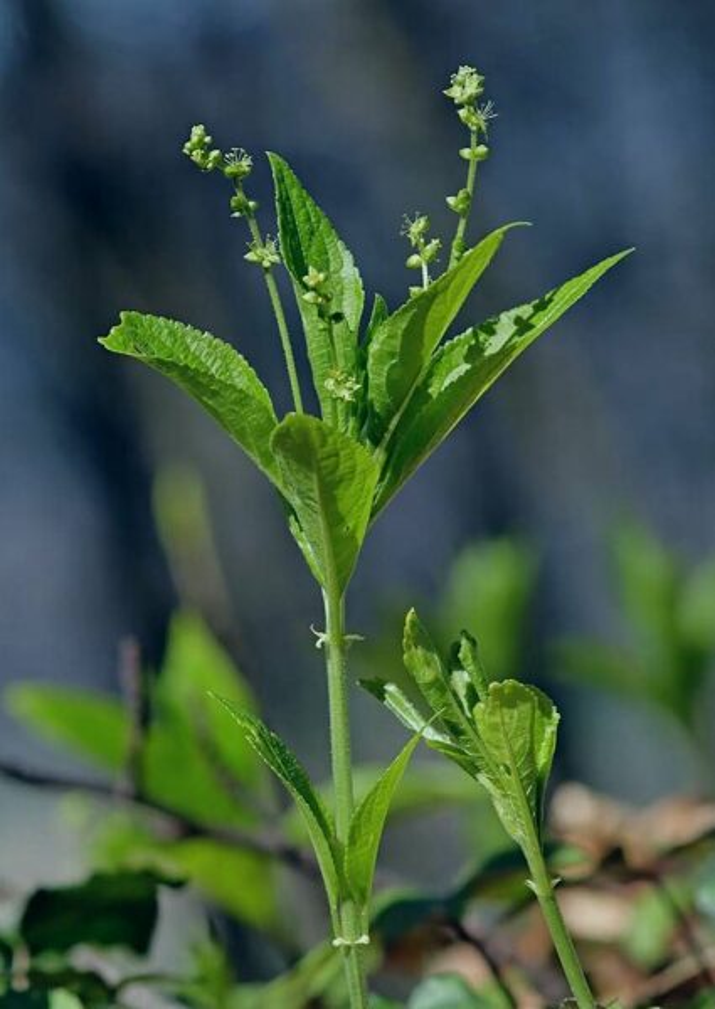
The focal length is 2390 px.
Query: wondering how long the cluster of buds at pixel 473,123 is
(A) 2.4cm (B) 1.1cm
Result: A
